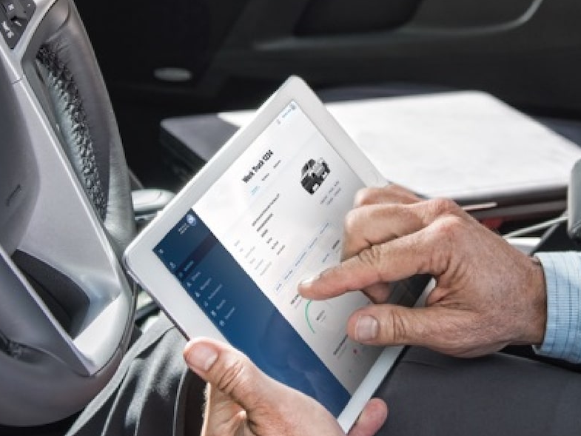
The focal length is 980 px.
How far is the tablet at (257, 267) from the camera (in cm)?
75.6
